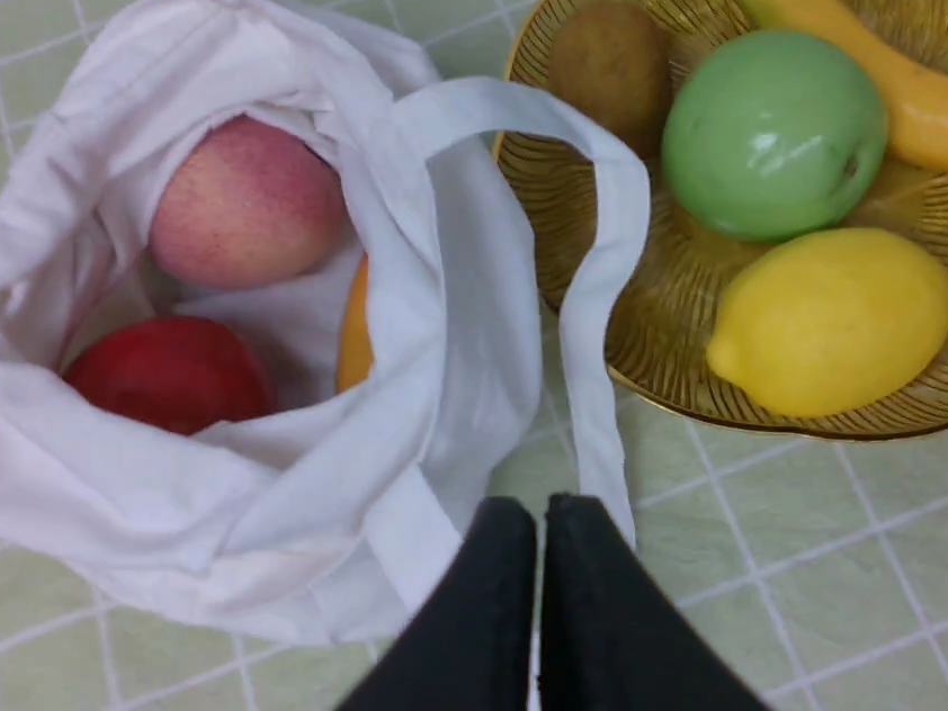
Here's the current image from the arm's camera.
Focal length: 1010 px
(1) Please report the distance between the lens and the red apple seen at (170,371). I need it in inches.
Solution: 13.6
(2) Estimate the camera's range to the blushed fruit. I need it in inches.
Solution: 14.7
(3) Which has the larger depth value, the green apple seen at (770,131) or the soft white cloth bag?
Solution: green apple
(4) Planning a pinch grasp: is the green apple seen at (770,131) narrower than the 2 in finger gap?
Solution: no
